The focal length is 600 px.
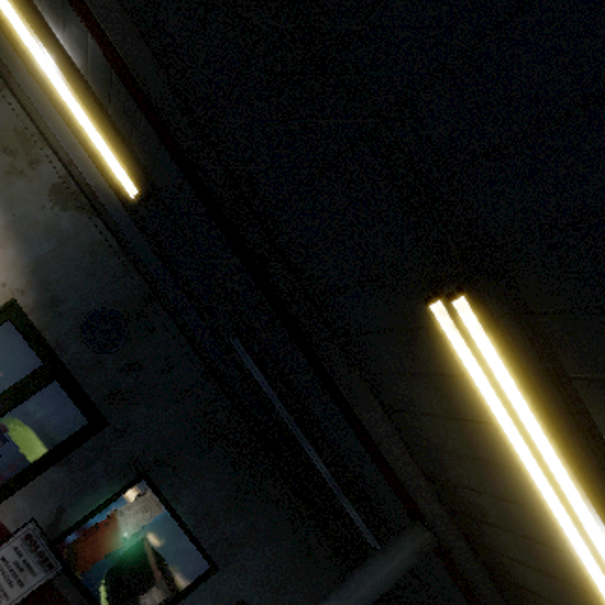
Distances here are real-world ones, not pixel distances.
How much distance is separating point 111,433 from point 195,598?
8.36 ft

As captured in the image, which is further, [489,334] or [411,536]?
[411,536]

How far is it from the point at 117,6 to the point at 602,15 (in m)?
3.33

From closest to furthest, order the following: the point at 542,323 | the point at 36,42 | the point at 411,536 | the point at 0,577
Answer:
the point at 542,323 < the point at 411,536 < the point at 36,42 < the point at 0,577

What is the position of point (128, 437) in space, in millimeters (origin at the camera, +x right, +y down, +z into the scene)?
(-2302, 1804, 7524)

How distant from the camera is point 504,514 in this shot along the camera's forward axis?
12.7 ft

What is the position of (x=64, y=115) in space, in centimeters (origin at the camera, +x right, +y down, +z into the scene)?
(-284, -214, 732)

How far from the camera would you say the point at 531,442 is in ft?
9.59

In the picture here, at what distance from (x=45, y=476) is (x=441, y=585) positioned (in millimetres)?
4895

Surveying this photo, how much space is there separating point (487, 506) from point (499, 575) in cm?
100

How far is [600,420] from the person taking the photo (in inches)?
103

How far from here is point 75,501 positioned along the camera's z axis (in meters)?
7.20

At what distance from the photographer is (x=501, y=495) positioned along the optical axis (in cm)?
377

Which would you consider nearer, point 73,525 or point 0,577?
point 0,577

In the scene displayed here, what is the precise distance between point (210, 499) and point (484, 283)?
6.23 meters

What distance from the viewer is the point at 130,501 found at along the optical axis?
295 inches

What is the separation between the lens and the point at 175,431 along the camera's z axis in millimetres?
7743

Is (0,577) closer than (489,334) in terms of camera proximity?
No

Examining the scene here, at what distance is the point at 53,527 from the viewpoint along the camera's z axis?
706 centimetres

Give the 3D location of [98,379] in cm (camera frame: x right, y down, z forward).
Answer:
(-265, 103, 748)

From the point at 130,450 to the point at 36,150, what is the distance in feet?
12.9

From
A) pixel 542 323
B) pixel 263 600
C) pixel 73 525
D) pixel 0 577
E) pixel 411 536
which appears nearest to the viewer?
pixel 542 323

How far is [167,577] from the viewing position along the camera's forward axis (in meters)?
7.53
